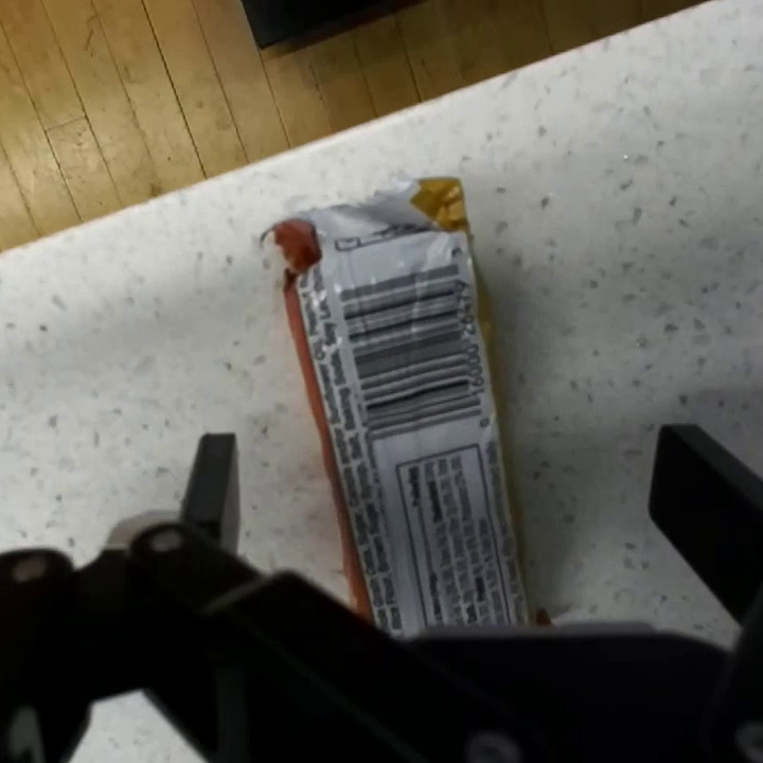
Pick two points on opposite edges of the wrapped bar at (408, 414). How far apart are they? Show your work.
Actual size ~ 3.7 cm
Endpoints: (319, 433), (495, 397)
Size in pixels = sqrt((495 - 319)**2 + (433 - 397)**2) = 180 px
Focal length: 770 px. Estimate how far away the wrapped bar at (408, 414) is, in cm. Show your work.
Depth = focal length * actual size / size in pixels = 770 * 3.7 / 180 = 15.8 cm
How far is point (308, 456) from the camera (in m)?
0.186
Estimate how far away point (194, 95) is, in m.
0.970
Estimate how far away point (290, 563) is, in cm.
19.3
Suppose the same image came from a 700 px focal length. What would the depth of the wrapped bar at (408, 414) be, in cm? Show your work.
Depth = focal length * actual size / size in pixels = 700 * 3.7 / 180 = 14.4 cm
